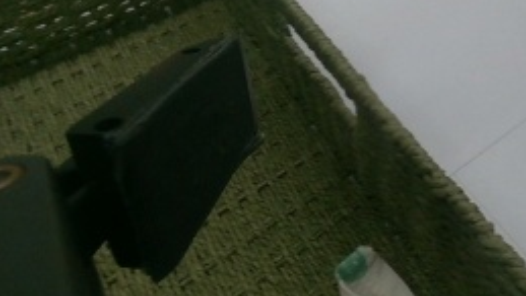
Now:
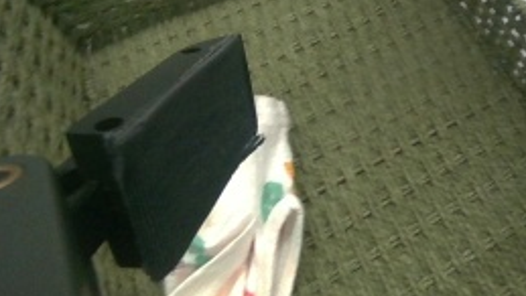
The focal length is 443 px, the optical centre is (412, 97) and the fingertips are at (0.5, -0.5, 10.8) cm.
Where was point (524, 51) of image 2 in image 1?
[321, 104]
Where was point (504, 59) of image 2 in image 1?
[314, 113]
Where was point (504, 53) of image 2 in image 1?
[312, 107]
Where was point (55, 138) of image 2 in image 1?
out of view
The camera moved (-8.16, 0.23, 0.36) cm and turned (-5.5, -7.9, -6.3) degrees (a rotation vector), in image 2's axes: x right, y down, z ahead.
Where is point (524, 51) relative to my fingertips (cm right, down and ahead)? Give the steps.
Match in image 1: (321, 104)
Lens distortion: small
With the camera's turn undone = (321, 104) rotated by (5.5, 7.9, 6.3) degrees = (385, 55)
Parallax in x = 385 − 524 = -139 px
Pixels from centre = 385 − 412 = -27 px
Depth = (focal length × move right − pixels from centre × move ahead) ÷ parallax = (443 × (-8.16) − (-27) × 0.36) ÷ (-139) = (-3614.88 − (-9.72)) ÷ (-139) = -3605.16 ÷ (-139) = 25.9 cm
Right of the camera = (x − centre x) × depth ÷ focal length = (524 − 412) × 25.9 ÷ 443 = 6.5 cm
Down from the camera = (y − centre y) × depth ÷ focal length = (51 − 97) × 25.9 ÷ 443 = -2.7 cm
From the fingertips = (right, down, depth) − fingertips = (6.5, -2.7, 25.9) − (0.5, -0.5, 10.8) = (6.0, -2.2, 15.1) cm
Between the fingers? no
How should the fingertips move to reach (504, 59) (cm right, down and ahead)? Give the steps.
Match in image 1: (314, 113)
Lens distortion: small
With the camera's turn undone = (314, 113) rotated by (5.5, 7.9, 6.3) degrees = (378, 63)
Parallax in x = 378 − 504 = -126 px
Pixels from centre = 378 − 412 = -34 px
Depth = (focal length × move right − pixels from centre × move ahead) ÷ parallax = (443 × (-8.16) − (-34) × 0.36) ÷ (-126) = (-3614.88 − (-12.24)) ÷ (-126) = -3602.64 ÷ (-126) = 28.6 cm
Right of the camera = (x − centre x) × depth ÷ focal length = (504 − 412) × 28.6 ÷ 443 = 5.9 cm
Down from the camera = (y − centre y) × depth ÷ focal length = (59 − 97) × 28.6 ÷ 443 = -2.5 cm
From the fingertips = (right, down, depth) − fingertips = (5.9, -2.5, 28.6) − (0.5, -0.5, 10.8) = (5.4, -2.0, 17.8) cm
Between the fingers? no
